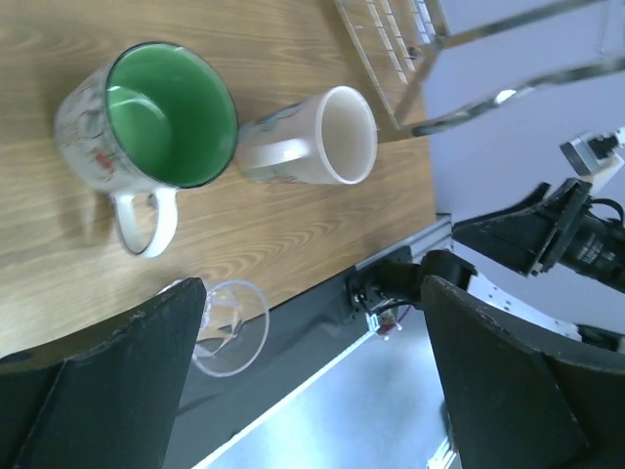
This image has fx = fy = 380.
Question: quick check: the point at column 585, row 250 or the beige mug seen at column 288, row 147 closer to cam?
Answer: The beige mug seen at column 288, row 147

